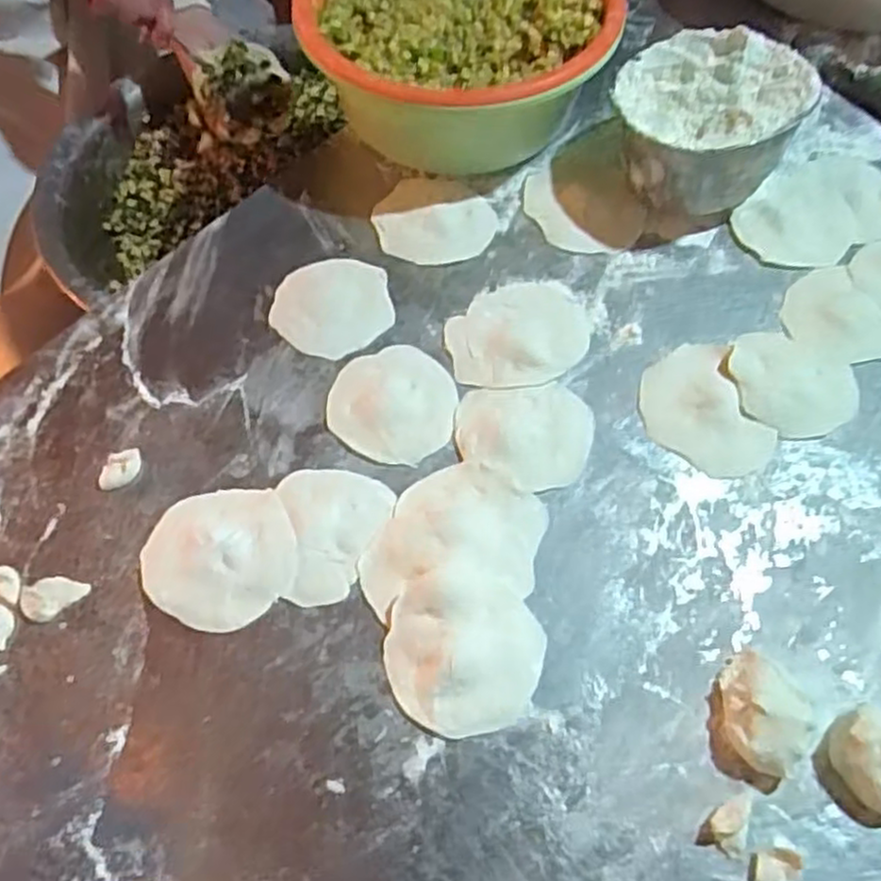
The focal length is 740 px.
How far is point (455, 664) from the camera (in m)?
0.458
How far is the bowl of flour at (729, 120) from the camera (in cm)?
63.2
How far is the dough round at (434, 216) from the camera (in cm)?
64.9
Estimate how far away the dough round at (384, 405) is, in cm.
56.0
